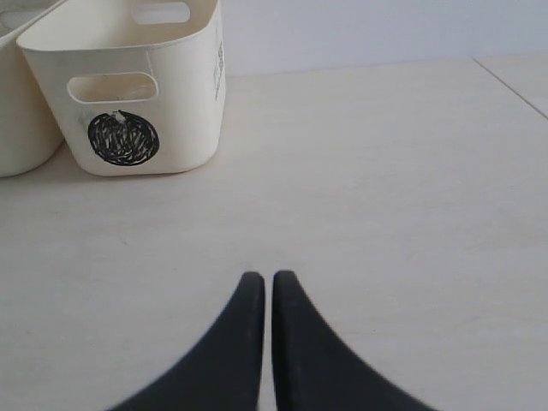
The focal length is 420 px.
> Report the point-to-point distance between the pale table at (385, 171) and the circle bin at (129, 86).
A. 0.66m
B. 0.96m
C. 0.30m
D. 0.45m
C
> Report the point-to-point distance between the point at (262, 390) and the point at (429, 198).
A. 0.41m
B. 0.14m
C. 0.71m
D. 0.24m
D
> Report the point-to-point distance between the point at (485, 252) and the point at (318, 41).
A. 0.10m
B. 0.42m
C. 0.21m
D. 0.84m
B
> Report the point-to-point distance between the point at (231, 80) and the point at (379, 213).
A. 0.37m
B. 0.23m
A
